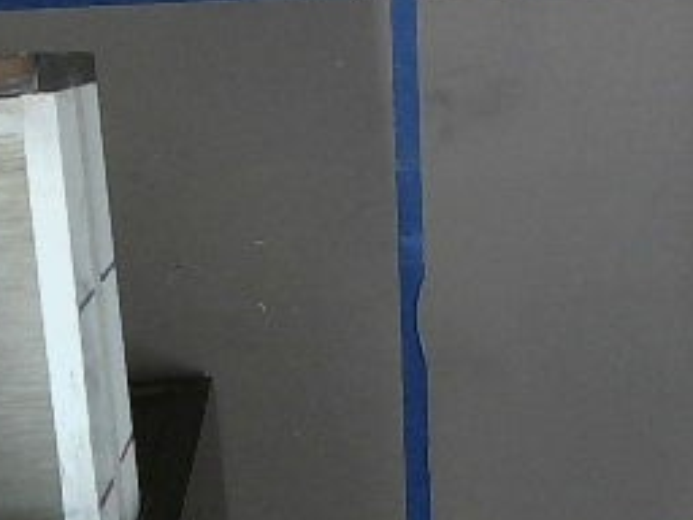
Where along the depth axis is pixel 133,169, counting from the camera? Tell me briefly. Answer: The depth is 48.4 cm.
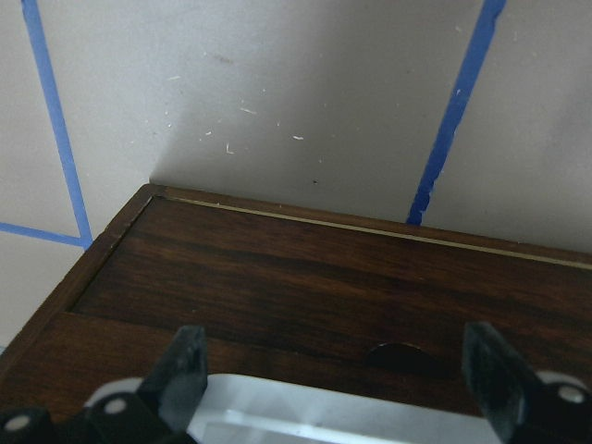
Where along the depth axis is pixel 232,76, counting from the camera? Tell me briefly. Answer: The depth is 24.2 cm.
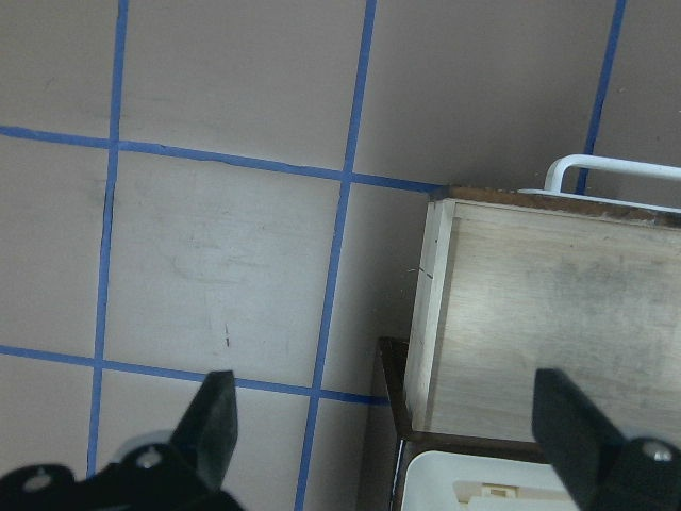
Where along the depth axis is pixel 569,37, counting from the camera? Tell me briefly. Answer: The depth is 48.9 cm.
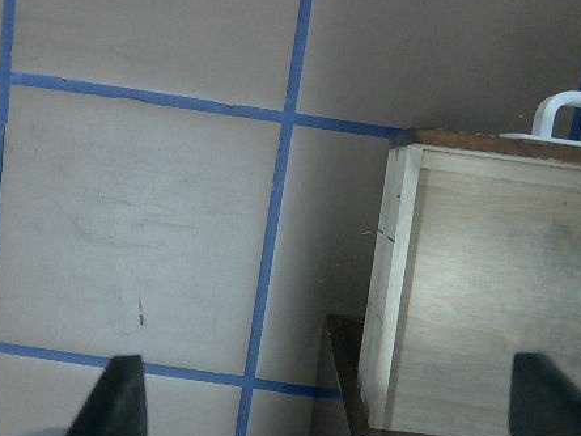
Where along the depth axis is pixel 114,326, counting from the camera? Tell me briefly. Answer: The depth is 53.8 cm.
